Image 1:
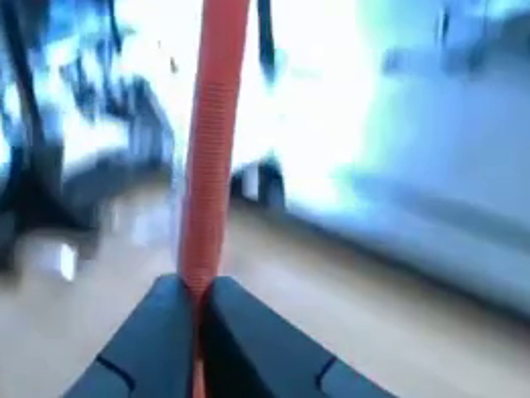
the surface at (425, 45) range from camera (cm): 336
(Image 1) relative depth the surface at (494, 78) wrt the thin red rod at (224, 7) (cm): 290
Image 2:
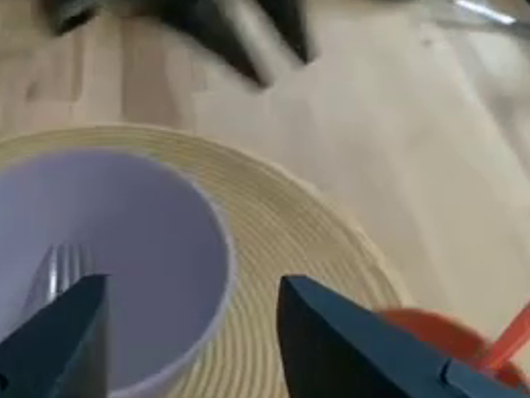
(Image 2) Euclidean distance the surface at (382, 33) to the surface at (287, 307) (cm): 52
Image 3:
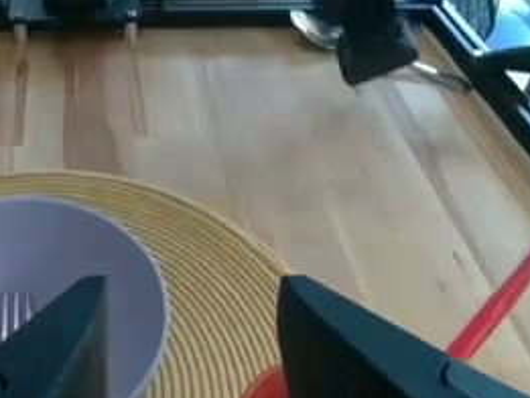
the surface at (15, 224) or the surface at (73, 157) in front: surface at (15, 224)
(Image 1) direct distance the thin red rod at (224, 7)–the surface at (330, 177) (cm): 229
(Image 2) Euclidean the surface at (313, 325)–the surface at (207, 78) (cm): 45
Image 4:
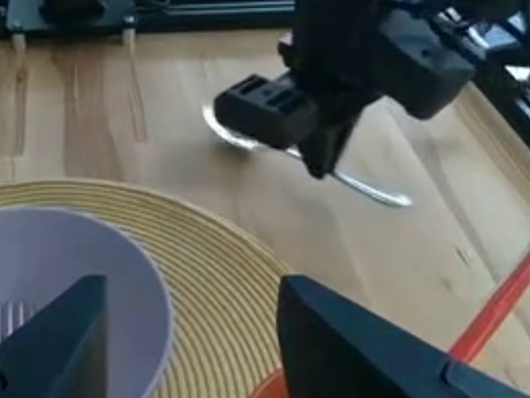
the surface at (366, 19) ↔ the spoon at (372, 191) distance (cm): 15
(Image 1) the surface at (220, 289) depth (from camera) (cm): 10
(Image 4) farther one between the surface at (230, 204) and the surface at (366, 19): surface at (230, 204)
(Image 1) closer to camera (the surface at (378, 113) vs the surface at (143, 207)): surface at (143, 207)
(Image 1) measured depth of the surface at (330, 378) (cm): 7
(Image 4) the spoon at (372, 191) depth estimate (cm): 50
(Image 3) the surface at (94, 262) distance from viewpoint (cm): 34
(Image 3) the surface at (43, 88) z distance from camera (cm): 54
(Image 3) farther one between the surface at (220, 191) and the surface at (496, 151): surface at (496, 151)
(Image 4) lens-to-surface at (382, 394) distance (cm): 7
